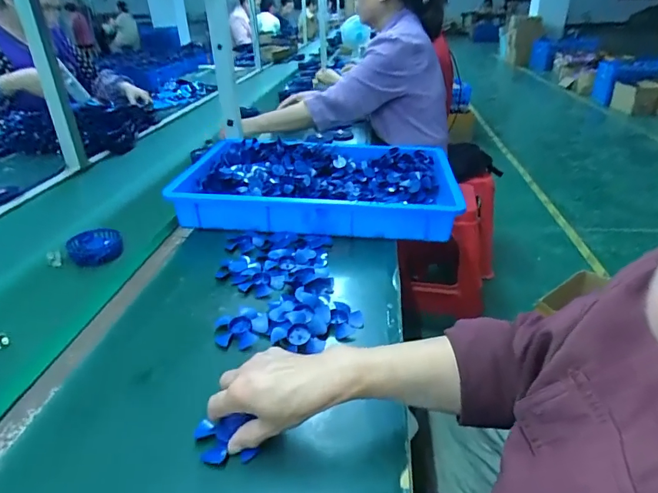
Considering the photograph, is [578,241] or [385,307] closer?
[385,307]

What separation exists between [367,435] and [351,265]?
0.330 m

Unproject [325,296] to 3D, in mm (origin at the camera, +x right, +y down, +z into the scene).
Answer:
(-5, 76, 638)

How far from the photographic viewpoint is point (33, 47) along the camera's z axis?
103.7 cm

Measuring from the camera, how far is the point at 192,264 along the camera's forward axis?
727mm

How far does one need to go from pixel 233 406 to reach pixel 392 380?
14.9cm

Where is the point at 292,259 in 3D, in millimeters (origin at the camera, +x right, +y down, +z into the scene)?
(-61, 21, 720)

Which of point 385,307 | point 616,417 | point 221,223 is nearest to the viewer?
point 616,417

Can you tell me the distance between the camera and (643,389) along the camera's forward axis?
0.744 ft

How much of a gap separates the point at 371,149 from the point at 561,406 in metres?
0.890

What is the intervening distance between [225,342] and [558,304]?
1.103 m

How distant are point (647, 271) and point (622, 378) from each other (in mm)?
62

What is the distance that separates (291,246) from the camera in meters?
0.764

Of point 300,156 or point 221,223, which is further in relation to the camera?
point 300,156

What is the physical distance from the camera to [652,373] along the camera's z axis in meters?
0.225

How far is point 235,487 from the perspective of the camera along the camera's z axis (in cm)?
39.8

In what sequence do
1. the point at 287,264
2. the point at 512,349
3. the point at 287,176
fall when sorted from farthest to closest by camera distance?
the point at 287,176
the point at 287,264
the point at 512,349

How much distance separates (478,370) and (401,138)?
1067mm

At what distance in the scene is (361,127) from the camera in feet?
4.675

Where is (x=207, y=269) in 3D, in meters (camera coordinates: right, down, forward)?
(-0.204, 0.038, 0.712)

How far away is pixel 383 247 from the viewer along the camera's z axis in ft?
2.614

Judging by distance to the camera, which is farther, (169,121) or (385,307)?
(169,121)

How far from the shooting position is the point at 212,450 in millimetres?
423
